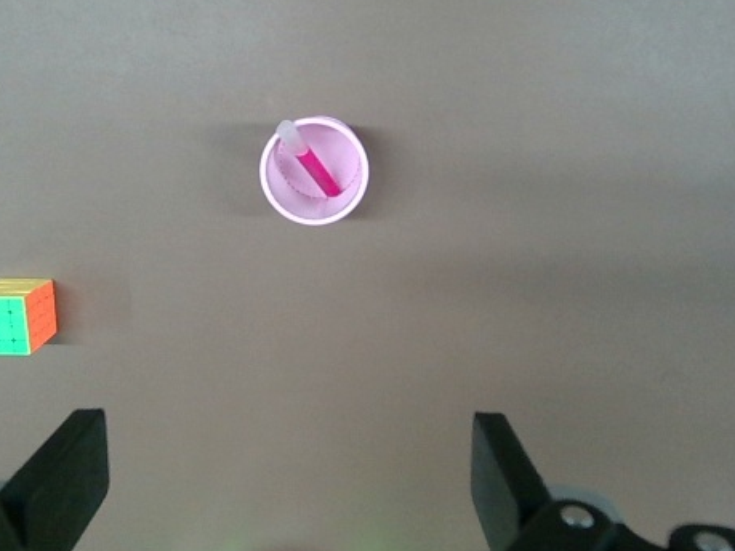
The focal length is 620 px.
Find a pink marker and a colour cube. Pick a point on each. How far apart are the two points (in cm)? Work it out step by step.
Pink marker: pixel (287, 130), depth ~ 50.2 cm
Colour cube: pixel (10, 314), depth ~ 59.8 cm
Offset across the image ~ 32.1 cm
Depth offset = 59.8 - 50.2 = 9.6 cm
Distance = sqrt(offset across the image**2 + depth offset**2) = sqrt(32.1**2 + 9.6**2) = 33.5 cm
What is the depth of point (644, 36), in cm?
57.8
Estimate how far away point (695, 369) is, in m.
0.641
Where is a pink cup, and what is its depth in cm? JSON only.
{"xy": [301, 210], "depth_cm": 55.8}
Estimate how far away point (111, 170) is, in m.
0.624
